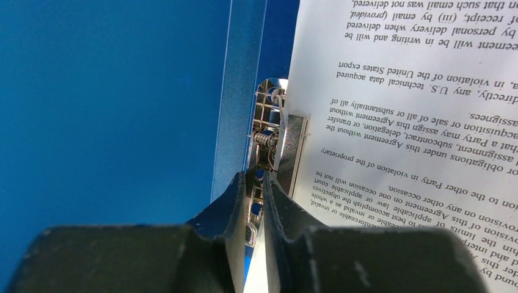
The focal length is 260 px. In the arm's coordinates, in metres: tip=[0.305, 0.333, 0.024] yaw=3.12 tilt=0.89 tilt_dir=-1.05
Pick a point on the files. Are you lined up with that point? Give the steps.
Files: pixel (415, 110)
Going straight down, the gripper lands at: (260, 175)
Offset right in the image ≈ 0.075 m
Offset up in the image ≈ 0.039 m
Image right, in the arm's axes = (cos(yaw), sin(yaw)) = (cos(3.12), sin(3.12)) = (-1.000, 0.022)
Image up, in the arm's axes = (-sin(yaw), cos(yaw)) = (-0.022, -1.000)
Move = offset right · image right + offset up · image up = 0.075 · (-1.000, 0.022) + 0.039 · (-0.022, -1.000) = (-0.076, -0.037) m
Target = tip + move = (0.305, 0.333) + (-0.076, -0.037) = (0.229, 0.296) m
Length of the move = √((-0.076)² + (-0.037)²) = 0.085 m
Lined up (within 0.02 m)? 0.085 ≥ 0.02, so no
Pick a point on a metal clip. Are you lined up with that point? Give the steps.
Metal clip: pixel (269, 137)
Going straight down, the gripper lands at: (260, 175)
Offset right in the image ≈ 0.004 m
Offset up in the image ≈ 0.022 m
Image right, in the arm's axes = (cos(yaw), sin(yaw)) = (cos(3.12), sin(3.12)) = (-1.000, 0.022)
Image up, in the arm's axes = (-sin(yaw), cos(yaw)) = (-0.022, -1.000)
Move = offset right · image right + offset up · image up = 0.004 · (-1.000, 0.022) + 0.022 · (-0.022, -1.000) = (-0.004, -0.022) m
Target = tip + move = (0.305, 0.333) + (-0.004, -0.022) = (0.301, 0.311) m
Length of the move = √((-0.004)² + (-0.022)²) = 0.022 m
Lined up (within 0.02 m)? 0.022 ≥ 0.02, so no
